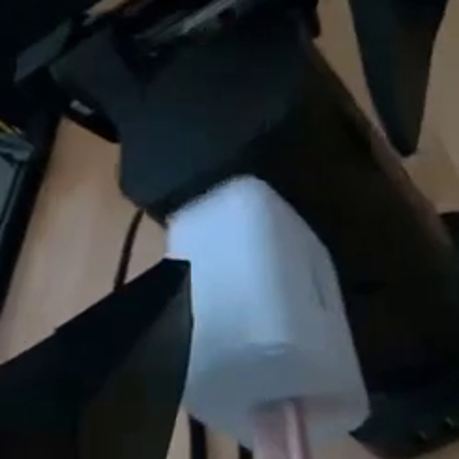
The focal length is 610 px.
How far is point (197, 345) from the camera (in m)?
0.11
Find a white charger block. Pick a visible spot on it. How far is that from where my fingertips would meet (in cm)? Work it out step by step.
Where the fingertips would meet: at (326, 283), depth ≈ 11.0 cm
White charger block: at (272, 340), depth ≈ 10.8 cm
Forward = object depth - fingertip depth = 10.8 - 11.0 = -0.2 cm
Right of the fingertips ≈ -1.0 cm
Down from the fingertips ≈ 1.0 cm
Total distance = √(forward² + right² + down²) = √((-0.2)² + (-1.0)² + 1.0²) = 1.4 cm
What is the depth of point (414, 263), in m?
0.18
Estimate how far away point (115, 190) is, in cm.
47.1
